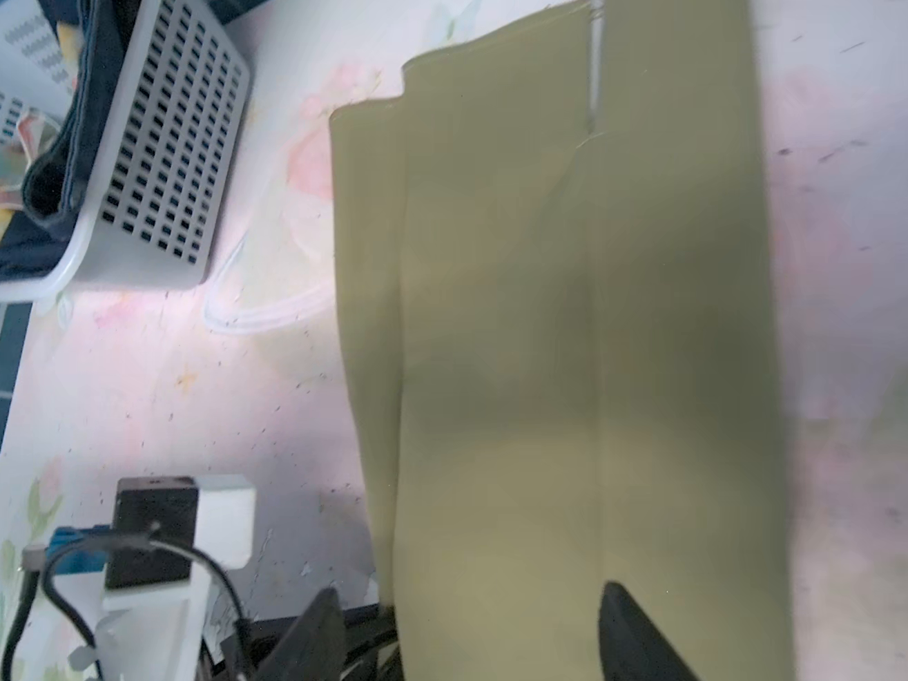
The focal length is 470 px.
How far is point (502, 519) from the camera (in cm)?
23.3
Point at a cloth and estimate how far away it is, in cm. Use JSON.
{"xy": [556, 328], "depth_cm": 24.7}
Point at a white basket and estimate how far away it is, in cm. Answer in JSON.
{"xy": [142, 239], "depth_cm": 32.3}
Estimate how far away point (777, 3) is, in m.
0.234
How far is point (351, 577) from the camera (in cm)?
27.0
